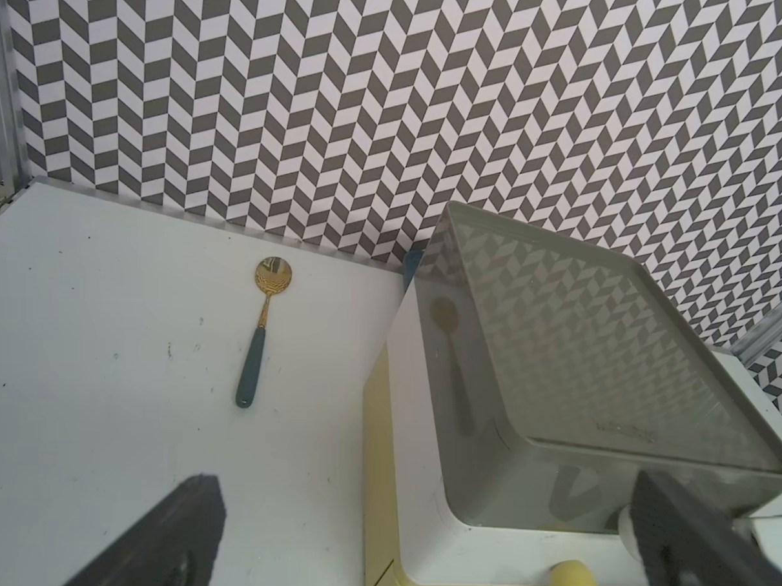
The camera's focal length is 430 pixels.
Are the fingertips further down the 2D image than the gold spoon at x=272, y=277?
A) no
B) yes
B) yes

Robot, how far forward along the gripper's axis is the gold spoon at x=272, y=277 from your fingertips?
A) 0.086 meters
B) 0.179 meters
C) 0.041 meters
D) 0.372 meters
D) 0.372 meters

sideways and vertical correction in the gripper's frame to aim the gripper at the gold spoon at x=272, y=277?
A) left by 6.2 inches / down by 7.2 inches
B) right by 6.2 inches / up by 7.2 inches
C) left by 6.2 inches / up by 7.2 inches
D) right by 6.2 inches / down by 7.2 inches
A) left by 6.2 inches / down by 7.2 inches

